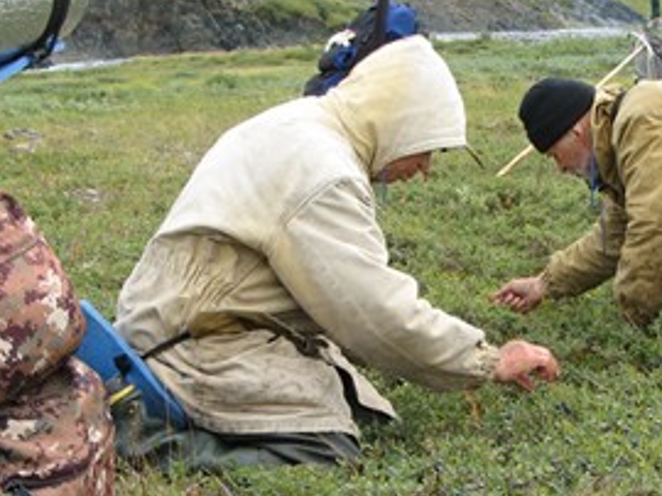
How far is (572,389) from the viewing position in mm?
6922

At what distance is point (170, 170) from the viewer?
15391 millimetres

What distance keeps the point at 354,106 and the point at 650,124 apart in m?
2.11

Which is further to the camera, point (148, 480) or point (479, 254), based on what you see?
point (479, 254)

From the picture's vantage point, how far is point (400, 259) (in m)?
10.7

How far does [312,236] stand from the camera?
5998 mm

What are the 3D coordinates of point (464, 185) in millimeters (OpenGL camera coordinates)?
(1397, 654, -13649)

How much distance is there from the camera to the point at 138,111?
23917 millimetres

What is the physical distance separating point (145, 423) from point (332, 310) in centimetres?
102

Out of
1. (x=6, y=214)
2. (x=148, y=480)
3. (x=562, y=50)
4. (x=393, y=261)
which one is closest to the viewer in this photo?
(x=6, y=214)

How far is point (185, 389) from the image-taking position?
625 centimetres

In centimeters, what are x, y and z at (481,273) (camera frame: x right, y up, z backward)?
(120, -20, -1036)

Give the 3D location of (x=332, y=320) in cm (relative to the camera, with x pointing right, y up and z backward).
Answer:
(1, -34, -610)

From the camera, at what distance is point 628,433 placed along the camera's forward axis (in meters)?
6.18

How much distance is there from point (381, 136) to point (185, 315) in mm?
1274

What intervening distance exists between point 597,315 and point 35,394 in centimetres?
481

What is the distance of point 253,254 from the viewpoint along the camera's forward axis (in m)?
6.27

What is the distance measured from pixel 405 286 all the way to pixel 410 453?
0.86 metres

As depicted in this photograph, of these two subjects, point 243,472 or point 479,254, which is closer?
point 243,472

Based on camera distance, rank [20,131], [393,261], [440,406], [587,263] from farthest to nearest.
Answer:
[20,131]
[393,261]
[587,263]
[440,406]

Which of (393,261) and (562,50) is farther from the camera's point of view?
(562,50)

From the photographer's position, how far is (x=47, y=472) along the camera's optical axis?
13.9ft

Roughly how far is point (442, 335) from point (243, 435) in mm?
1054
